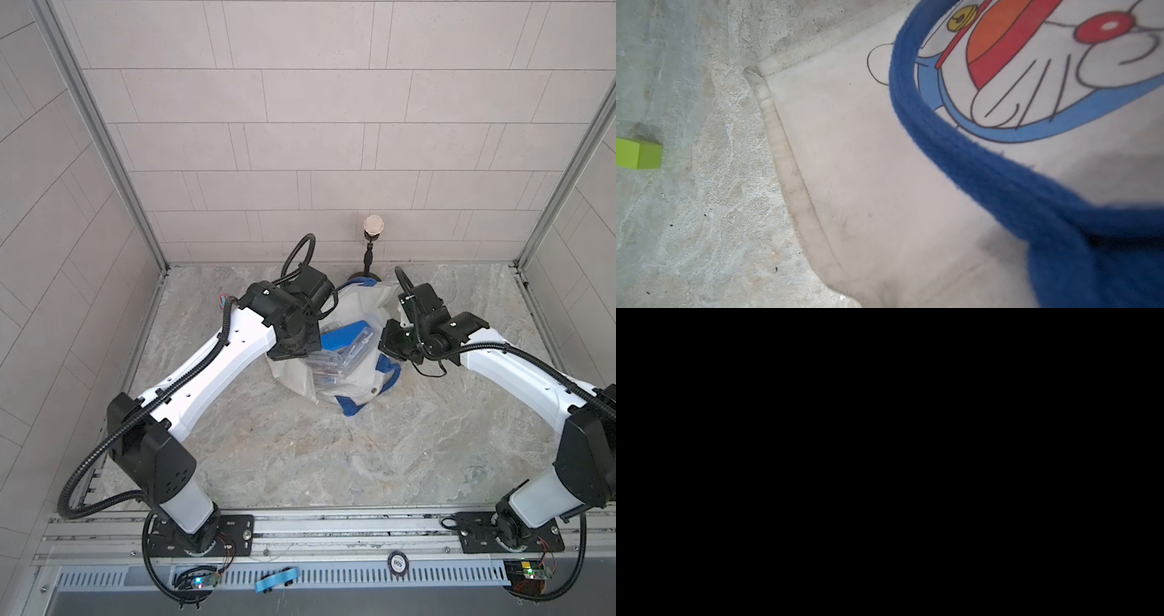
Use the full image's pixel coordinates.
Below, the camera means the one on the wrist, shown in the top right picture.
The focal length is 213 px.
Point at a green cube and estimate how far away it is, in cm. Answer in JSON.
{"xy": [636, 153], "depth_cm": 24.4}
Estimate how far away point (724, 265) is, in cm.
29.0
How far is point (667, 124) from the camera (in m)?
0.266
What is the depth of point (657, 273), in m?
0.283
